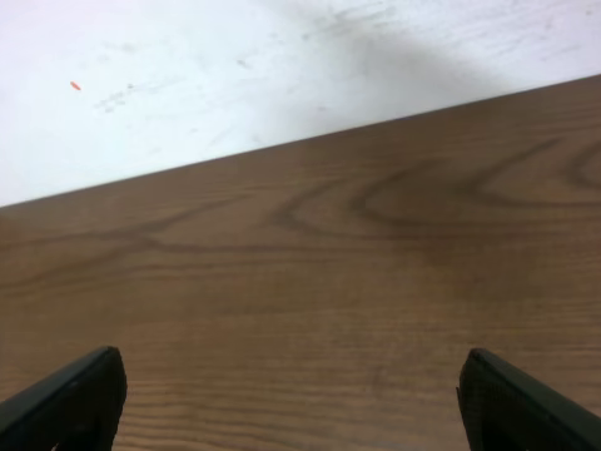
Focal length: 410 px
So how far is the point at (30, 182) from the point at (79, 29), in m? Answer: about 0.318 m
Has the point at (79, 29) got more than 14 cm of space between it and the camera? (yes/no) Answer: yes
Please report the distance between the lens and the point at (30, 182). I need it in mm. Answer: about 576 mm
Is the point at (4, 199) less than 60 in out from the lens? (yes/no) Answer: yes
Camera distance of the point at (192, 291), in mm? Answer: about 466 mm
